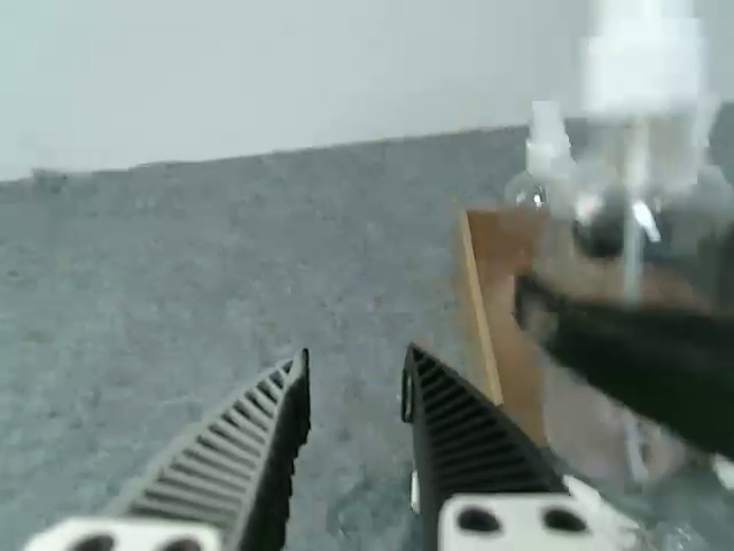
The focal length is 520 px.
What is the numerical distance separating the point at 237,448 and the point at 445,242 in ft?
1.259

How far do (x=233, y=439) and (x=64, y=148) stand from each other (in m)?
0.593

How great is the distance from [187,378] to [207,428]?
299mm

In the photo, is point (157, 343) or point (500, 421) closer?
point (500, 421)

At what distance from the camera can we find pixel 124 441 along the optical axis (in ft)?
1.126

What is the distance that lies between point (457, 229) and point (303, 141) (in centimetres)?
24.3

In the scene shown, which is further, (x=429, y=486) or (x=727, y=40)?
(x=727, y=40)

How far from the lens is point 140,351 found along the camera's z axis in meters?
0.391

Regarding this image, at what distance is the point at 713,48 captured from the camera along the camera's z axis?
0.569 metres

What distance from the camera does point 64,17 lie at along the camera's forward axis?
0.479 meters

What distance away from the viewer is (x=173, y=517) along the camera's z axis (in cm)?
7.7

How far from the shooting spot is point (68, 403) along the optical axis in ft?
1.194

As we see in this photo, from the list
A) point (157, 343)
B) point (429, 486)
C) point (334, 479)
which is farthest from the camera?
point (157, 343)

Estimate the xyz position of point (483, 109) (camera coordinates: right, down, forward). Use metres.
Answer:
(0.138, -0.201, 0.608)

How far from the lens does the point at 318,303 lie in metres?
0.417

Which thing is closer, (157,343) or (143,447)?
(143,447)

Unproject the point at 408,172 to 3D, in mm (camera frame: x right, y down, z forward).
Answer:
(43, -109, 522)

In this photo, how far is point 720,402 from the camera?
3.67 inches

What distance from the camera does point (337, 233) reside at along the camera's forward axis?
469mm

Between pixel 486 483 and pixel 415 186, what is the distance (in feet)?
1.457

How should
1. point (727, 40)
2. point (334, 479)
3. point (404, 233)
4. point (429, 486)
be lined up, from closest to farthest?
point (429, 486) → point (334, 479) → point (404, 233) → point (727, 40)

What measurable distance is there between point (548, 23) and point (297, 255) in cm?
36.5

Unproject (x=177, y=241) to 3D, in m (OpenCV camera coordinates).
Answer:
(-0.170, -0.035, 0.466)
